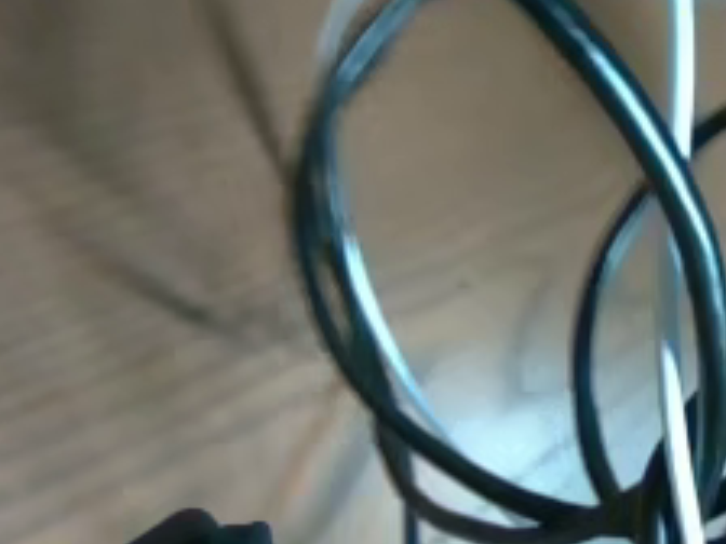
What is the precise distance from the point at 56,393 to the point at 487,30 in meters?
0.222

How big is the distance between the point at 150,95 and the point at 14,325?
0.217 ft

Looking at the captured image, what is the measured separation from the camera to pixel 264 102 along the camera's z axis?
31.0 centimetres

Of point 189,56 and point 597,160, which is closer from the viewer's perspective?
point 189,56

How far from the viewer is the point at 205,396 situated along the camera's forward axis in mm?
290

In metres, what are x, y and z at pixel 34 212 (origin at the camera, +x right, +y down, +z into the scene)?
(-0.070, -0.014, 0.253)

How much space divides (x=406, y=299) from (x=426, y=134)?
5.9 cm

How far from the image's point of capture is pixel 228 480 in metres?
0.295

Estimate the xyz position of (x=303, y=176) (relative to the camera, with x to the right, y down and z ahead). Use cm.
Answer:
(-1.6, -2.8, 32.0)

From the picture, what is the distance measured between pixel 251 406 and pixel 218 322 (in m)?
0.026

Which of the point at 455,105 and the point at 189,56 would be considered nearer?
the point at 189,56

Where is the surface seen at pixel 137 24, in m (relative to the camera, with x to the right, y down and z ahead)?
(-0.054, -0.062, 0.276)

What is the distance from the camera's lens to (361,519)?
0.338 metres

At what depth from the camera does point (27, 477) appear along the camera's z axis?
0.251 meters

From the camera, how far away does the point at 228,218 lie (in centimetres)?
29.8

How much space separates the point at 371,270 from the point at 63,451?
11.7 cm

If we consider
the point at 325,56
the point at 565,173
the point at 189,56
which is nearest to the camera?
the point at 189,56

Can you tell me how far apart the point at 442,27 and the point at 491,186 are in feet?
0.208

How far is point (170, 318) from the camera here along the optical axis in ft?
0.927

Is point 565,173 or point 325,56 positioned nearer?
point 325,56

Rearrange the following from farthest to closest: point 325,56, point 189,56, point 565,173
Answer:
point 565,173 > point 325,56 > point 189,56

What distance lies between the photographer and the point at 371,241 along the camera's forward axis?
13.56 inches

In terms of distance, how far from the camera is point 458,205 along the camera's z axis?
386mm
